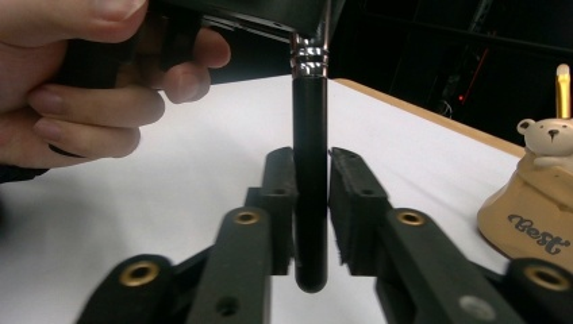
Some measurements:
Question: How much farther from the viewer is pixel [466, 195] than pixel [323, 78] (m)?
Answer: About 0.194 m

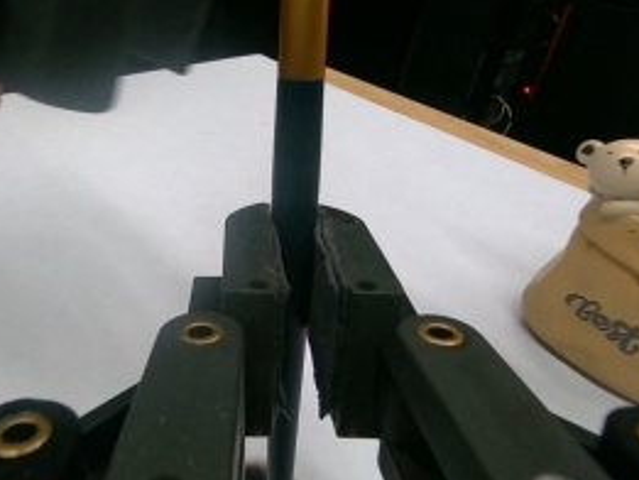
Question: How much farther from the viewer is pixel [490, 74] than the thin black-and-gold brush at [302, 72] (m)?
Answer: About 1.792 m

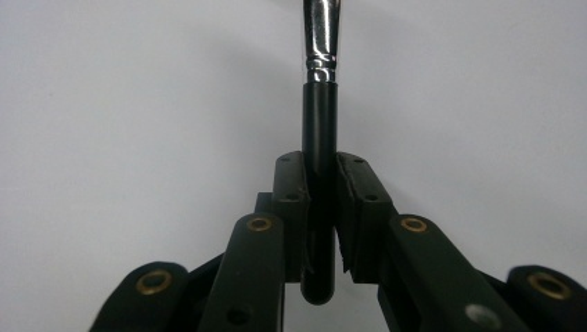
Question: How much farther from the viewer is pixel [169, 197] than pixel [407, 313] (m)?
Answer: About 0.084 m

